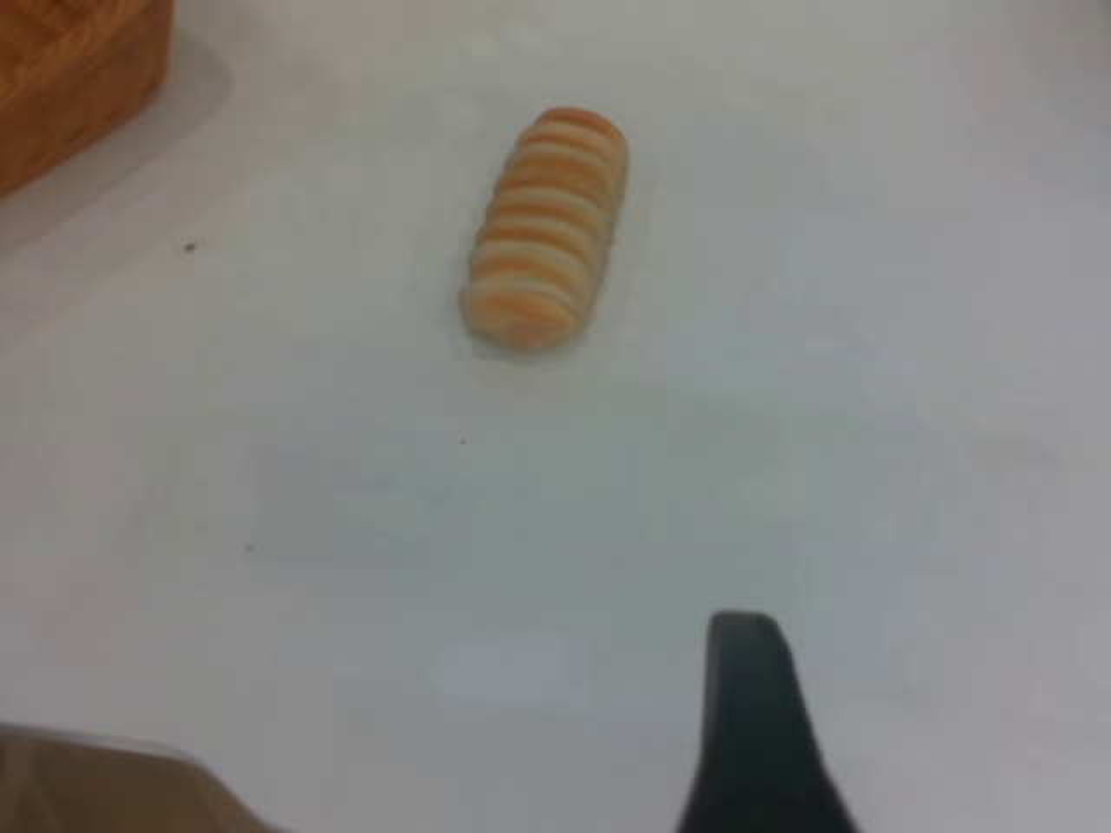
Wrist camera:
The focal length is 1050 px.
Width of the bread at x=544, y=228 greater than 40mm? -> Yes
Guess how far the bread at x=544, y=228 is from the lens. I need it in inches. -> Around 19.7in
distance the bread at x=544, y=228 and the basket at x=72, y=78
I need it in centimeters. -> Around 23.1cm
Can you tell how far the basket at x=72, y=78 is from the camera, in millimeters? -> Around 499mm
